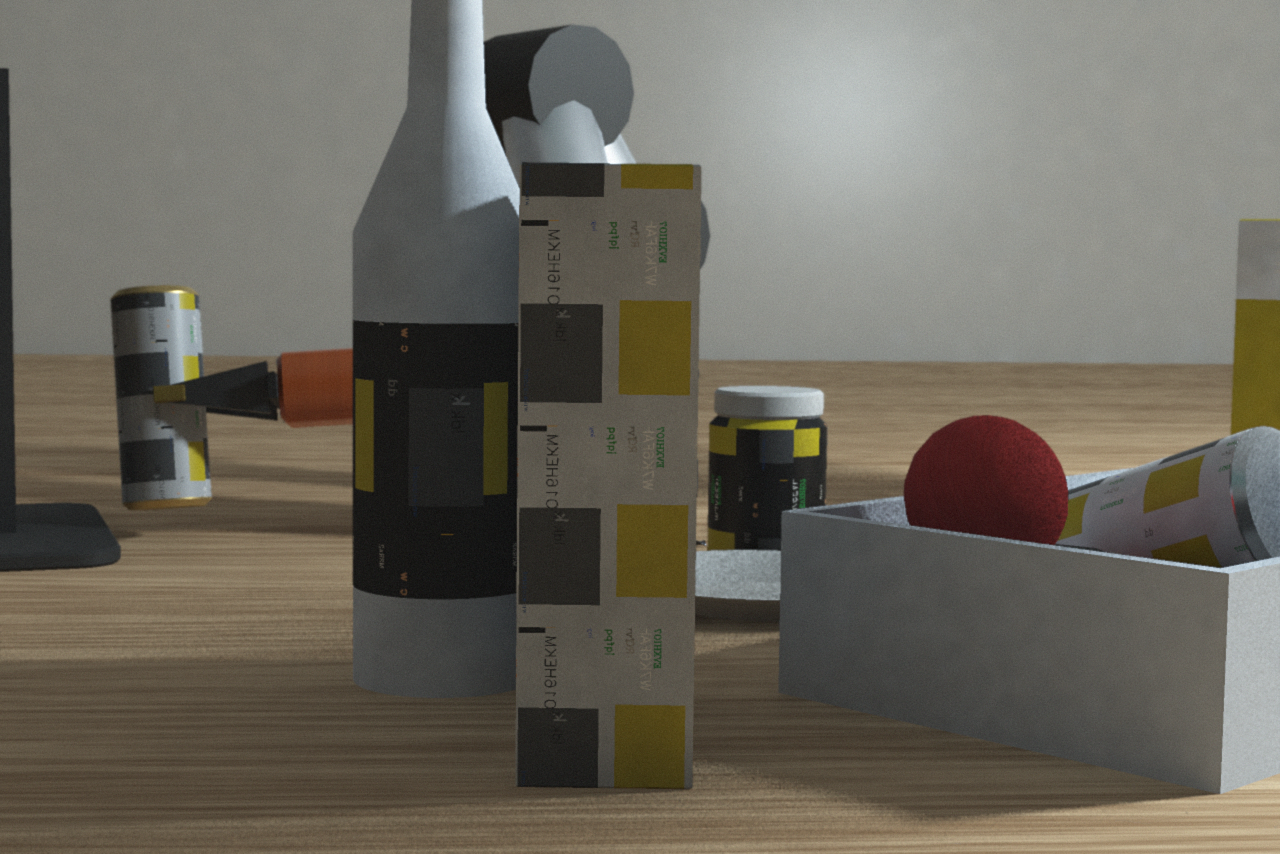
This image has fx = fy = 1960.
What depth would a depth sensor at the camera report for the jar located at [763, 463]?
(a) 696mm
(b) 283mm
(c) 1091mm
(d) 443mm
(c)
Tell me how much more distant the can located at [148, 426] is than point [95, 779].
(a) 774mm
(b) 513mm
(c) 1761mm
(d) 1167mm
(b)
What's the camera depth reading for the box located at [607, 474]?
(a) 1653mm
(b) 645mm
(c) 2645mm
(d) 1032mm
(b)
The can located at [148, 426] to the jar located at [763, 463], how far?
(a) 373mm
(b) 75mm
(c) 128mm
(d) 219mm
(a)
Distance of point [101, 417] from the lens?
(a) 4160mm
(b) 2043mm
(b)
